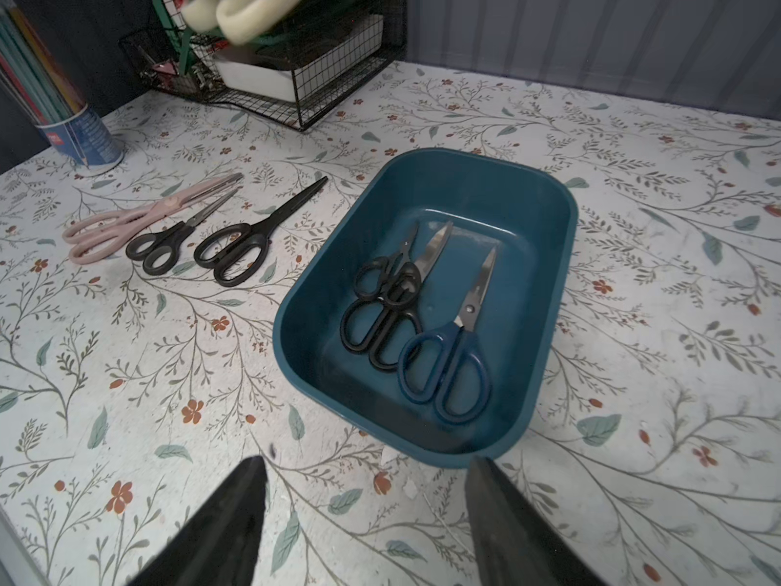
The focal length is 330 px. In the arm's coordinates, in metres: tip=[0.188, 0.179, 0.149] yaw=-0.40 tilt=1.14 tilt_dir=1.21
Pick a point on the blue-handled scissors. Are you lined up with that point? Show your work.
Blue-handled scissors: at (457, 336)
Spot straight below the gripper: (391, 526)
Error right in the image ≈ 0.057 m
Error up in the image ≈ 0.114 m
Image right, in the arm's axes = (cos(yaw), sin(yaw)) = (cos(-0.40), sin(-0.40)) = (0.921, -0.389)
Image up, in the arm's axes = (-sin(yaw), cos(yaw)) = (0.389, 0.921)
Move = error right × image right + error up × image up = 0.057 × (0.921, -0.389) + 0.114 × (0.389, 0.921) = (0.097, 0.083) m
Target = tip + move = (0.188, 0.179) + (0.097, 0.083) = (0.285, 0.262) m
Distance to move = √(0.097² + 0.083²) = 0.128 m
Lined up (within 0.02 m)? 0.128 ≥ 0.02, so no
